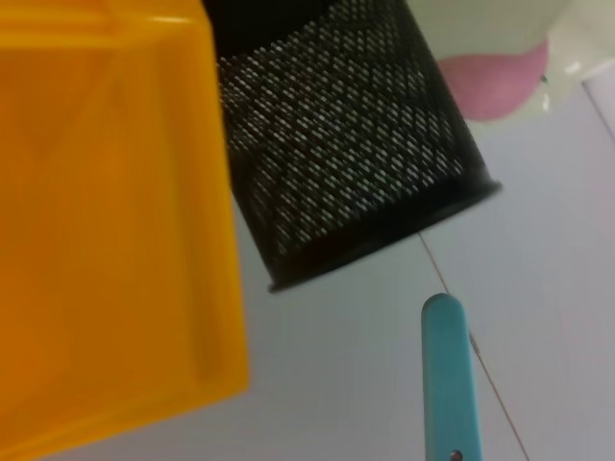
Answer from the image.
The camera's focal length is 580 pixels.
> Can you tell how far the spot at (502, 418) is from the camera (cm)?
45.1 centimeters.
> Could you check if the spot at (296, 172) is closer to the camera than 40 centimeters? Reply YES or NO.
YES.
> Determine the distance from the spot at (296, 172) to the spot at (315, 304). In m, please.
0.235 meters.
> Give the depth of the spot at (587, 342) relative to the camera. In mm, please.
546 millimeters.
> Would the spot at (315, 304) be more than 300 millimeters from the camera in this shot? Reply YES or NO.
YES.
